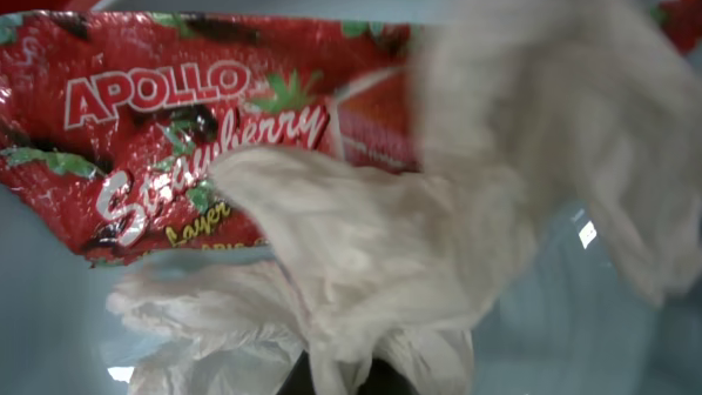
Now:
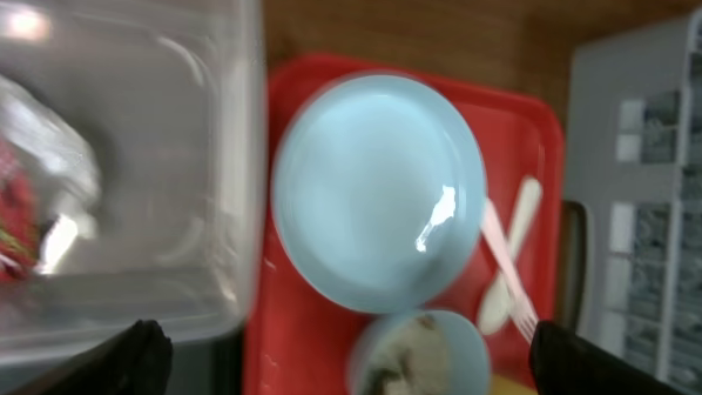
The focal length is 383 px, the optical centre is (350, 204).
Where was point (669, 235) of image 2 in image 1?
out of view
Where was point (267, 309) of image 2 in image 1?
out of view
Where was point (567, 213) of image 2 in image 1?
out of view
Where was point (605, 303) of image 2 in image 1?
out of view
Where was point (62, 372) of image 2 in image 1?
on the gripper
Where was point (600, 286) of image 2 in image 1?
out of view
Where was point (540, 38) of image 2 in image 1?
out of view
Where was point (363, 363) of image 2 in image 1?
out of view
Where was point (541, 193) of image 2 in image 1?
out of view
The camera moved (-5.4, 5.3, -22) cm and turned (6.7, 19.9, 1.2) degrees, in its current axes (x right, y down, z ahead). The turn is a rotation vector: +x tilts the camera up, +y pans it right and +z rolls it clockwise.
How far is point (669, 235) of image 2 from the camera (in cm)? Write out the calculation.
Same point in image 1: out of view, so can't triangulate
Estimated depth ≈ 31.6 cm
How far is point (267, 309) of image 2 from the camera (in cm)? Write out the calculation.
Same point in image 1: out of view, so can't triangulate
Estimated depth ≈ 28.2 cm
